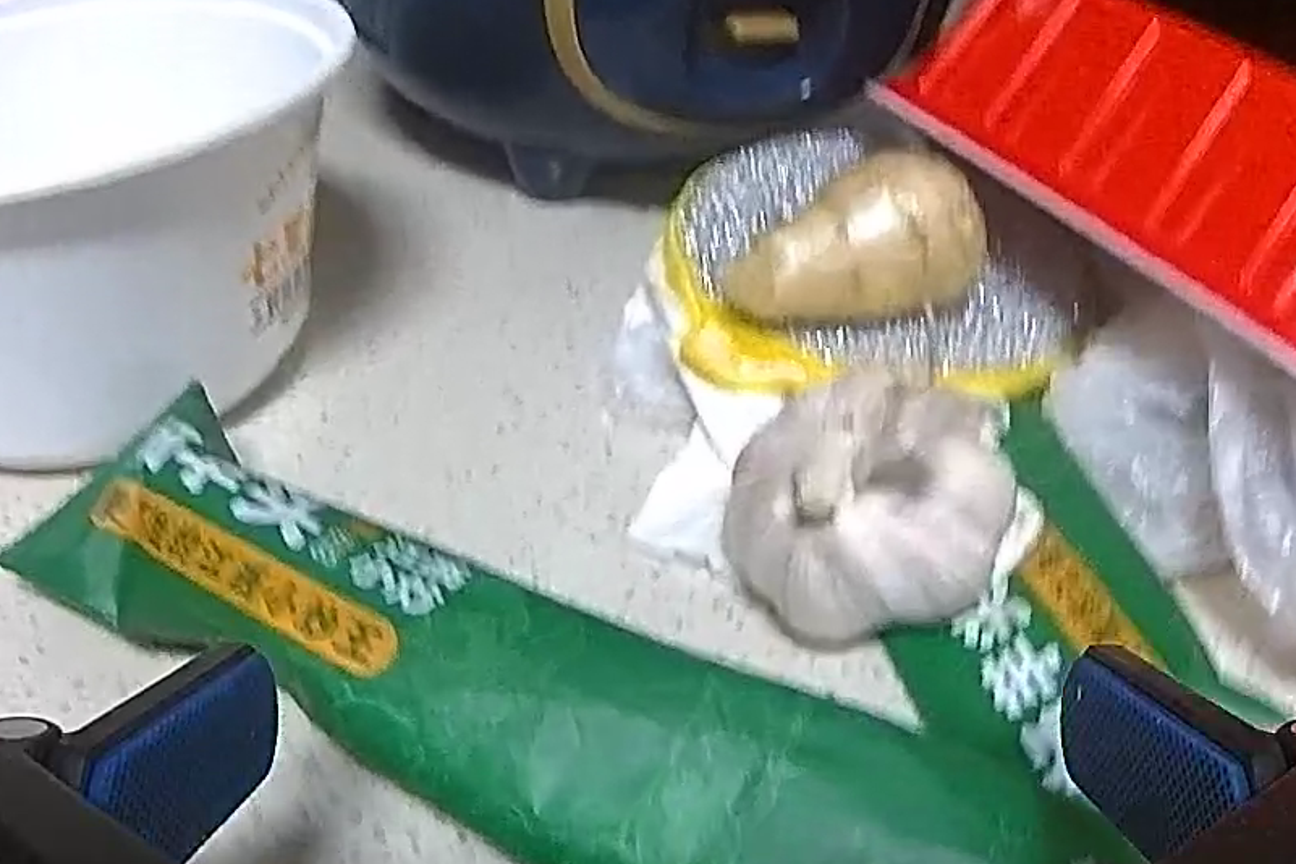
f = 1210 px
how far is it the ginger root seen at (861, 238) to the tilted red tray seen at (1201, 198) Roughly 0.073m
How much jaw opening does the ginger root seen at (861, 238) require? Roughly 0.032m
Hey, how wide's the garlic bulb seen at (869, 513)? Roughly 0.056m
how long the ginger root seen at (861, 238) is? Roughly 0.057m
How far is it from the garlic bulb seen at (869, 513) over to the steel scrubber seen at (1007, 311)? Roughly 0.087m
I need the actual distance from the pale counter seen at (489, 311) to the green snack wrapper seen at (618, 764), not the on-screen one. Roughly 0.177m
